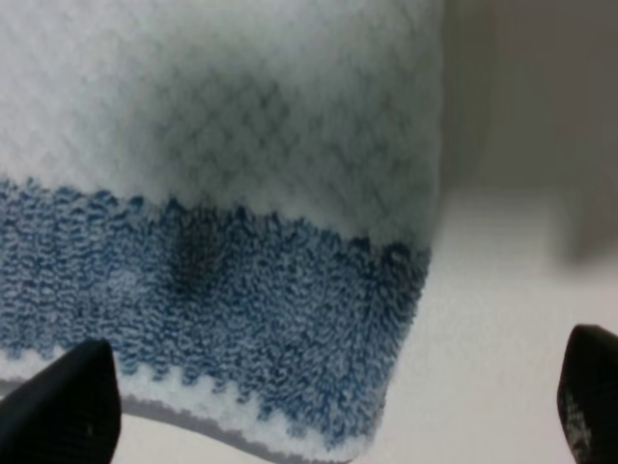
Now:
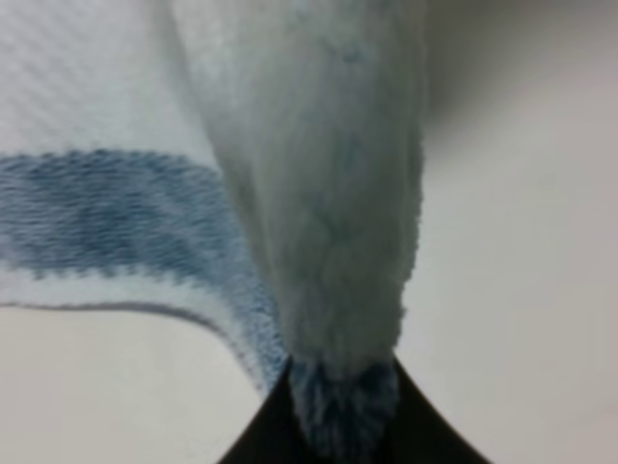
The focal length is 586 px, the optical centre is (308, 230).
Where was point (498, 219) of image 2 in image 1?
out of view
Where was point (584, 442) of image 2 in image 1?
out of view
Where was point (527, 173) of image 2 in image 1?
out of view
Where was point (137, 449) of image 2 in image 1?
out of view
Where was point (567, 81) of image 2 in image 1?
out of view
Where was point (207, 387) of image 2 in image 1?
out of view
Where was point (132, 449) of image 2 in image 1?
out of view
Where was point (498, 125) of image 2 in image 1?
out of view
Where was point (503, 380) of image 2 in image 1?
out of view
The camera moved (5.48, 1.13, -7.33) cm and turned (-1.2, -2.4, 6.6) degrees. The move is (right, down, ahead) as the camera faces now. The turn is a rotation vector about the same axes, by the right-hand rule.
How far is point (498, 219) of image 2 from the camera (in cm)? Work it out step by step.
Same point in image 1: out of view, so can't triangulate
Depth ≈ 23.0 cm
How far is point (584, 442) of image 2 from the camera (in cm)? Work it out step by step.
Same point in image 1: out of view, so can't triangulate
Depth ≈ 26.3 cm
